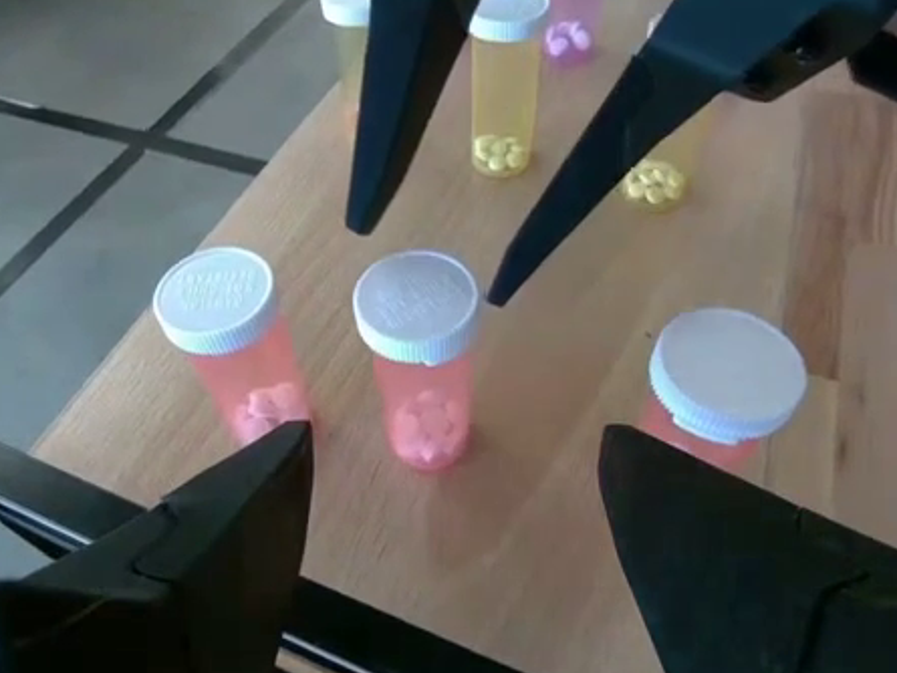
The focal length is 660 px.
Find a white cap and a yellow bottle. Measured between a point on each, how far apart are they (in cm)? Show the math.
White cap: at (416, 297), depth ≈ 13.8 cm
Yellow bottle: at (506, 27), depth ≈ 20.6 cm
Gap across the image ≈ 9.5 cm
Depth gap = 20.6 − 13.8 = 6.8 cm
Total distance = √(gap across the image² + depth gap²) = √(9.5² + 6.8²) = 11.7 cm
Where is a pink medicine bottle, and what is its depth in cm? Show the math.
Pixel: (214, 295)
Edge pixels: (191, 361), (282, 322)
Apparent size = √((282 − 191)² + (361 − 322)²) = 99 px
Actual size ≈ 2.3 cm
Depth = focal length × actual size / apparent size = 660 × 2.3 / 99 = 15.3 cm
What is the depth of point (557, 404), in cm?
18.9
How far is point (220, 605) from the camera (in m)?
0.064
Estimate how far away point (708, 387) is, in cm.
12.0
